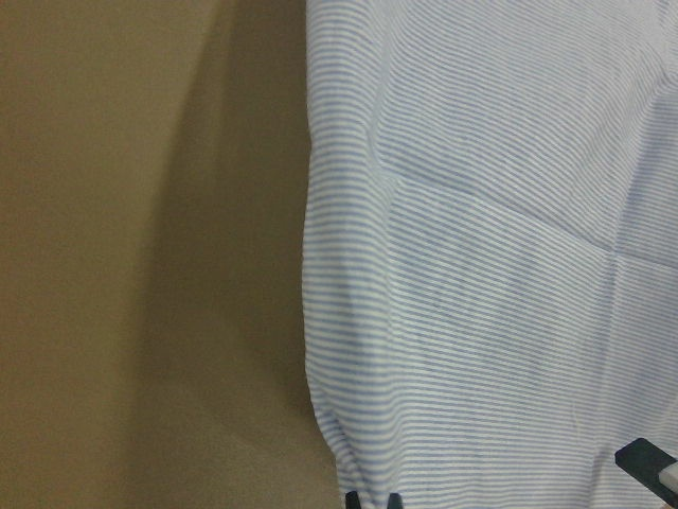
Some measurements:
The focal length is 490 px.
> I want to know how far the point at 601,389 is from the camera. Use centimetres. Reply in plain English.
Roughly 27.0 centimetres.
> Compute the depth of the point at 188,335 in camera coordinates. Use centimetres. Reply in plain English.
Approximately 18.4 centimetres.
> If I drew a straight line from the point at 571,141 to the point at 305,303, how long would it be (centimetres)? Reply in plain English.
Around 16.6 centimetres.
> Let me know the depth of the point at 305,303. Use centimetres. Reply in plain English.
The camera is 15.6 centimetres from the point at 305,303.
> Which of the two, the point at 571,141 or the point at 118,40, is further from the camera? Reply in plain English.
Looks like the point at 571,141.
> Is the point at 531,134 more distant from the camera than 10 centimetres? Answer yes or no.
yes
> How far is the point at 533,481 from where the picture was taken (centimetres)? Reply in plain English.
It's roughly 24.6 centimetres from the lens.
